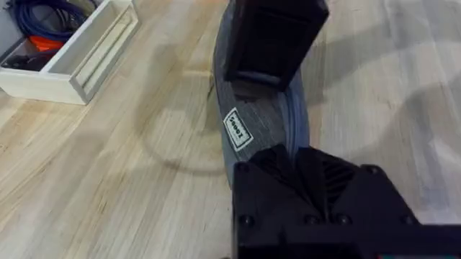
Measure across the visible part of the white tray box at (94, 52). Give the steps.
Actual size ≈ 18.7 cm
Endpoints: (23, 97), (137, 25)
Size in pixels = √((137 − 23)² + (97 − 25)²) = 135 px
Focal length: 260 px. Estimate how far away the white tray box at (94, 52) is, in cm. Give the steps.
Distance = focal length × actual size ÷ size in pixels = 260 × 18.7 ÷ 135 = 36.0 cm
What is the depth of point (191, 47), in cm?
38.4
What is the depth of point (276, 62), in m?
0.176
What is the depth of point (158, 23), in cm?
42.6
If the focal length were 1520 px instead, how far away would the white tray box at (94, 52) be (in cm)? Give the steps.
Distance = focal length × actual size ÷ size in pixels = 1520 × 18.7 ÷ 135 = 210.5 cm
